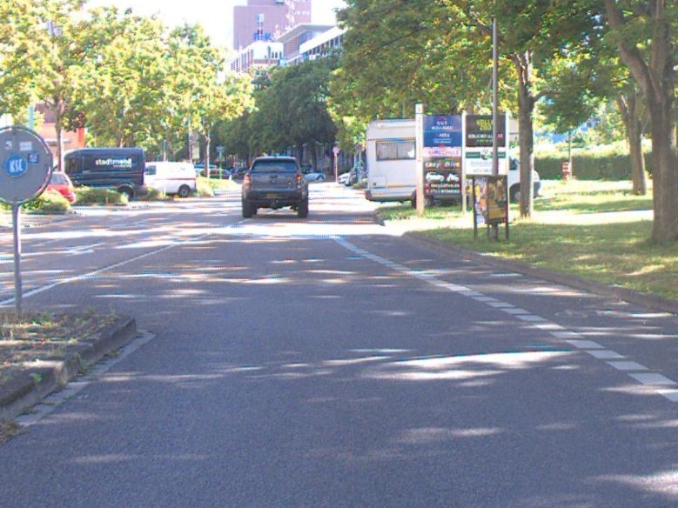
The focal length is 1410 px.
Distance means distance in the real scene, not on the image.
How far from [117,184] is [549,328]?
52.6 m

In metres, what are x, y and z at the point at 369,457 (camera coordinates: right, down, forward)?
(0.17, 1.03, 7.58)

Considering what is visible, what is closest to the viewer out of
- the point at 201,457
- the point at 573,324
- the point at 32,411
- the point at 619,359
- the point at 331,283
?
the point at 201,457

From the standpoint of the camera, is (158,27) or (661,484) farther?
(158,27)

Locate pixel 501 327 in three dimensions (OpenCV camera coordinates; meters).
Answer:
(1.60, 0.69, 13.76)

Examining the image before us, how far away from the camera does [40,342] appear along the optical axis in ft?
36.5

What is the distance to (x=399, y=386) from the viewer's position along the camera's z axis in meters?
10.0

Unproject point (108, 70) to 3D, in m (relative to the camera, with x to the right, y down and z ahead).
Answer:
(-9.80, -7.45, 60.46)

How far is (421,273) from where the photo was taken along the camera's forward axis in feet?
69.1

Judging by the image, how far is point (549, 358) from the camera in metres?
11.4

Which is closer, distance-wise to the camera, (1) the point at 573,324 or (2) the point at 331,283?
(1) the point at 573,324

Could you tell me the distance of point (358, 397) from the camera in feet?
31.1

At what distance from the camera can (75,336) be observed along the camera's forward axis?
37.9 feet

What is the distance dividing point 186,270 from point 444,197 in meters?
25.7

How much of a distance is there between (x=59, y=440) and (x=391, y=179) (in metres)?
38.6

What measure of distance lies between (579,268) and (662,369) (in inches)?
389

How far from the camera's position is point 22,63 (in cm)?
5125

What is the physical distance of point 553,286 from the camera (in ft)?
60.8

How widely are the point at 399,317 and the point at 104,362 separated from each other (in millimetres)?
4209

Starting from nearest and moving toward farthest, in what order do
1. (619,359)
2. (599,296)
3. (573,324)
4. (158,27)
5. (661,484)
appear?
(661,484)
(619,359)
(573,324)
(599,296)
(158,27)

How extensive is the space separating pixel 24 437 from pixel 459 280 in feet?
39.8

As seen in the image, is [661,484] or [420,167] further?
[420,167]

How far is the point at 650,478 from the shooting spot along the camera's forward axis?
275 inches
